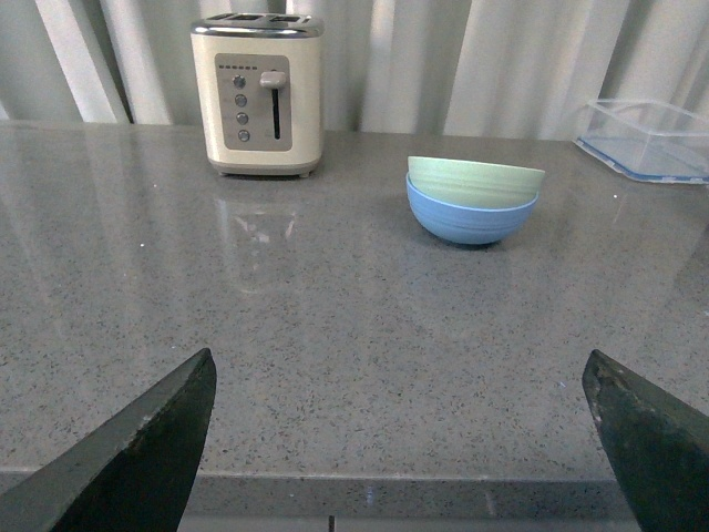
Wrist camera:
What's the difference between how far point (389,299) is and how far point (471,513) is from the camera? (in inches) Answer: About 5 in.
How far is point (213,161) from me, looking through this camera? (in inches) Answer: About 22 in.
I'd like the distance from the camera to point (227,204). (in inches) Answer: About 20 in.
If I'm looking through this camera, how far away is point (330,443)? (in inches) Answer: About 10 in.
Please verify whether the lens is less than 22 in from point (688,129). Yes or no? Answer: No.
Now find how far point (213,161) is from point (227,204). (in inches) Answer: About 3 in.
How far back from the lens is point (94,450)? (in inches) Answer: About 3 in.
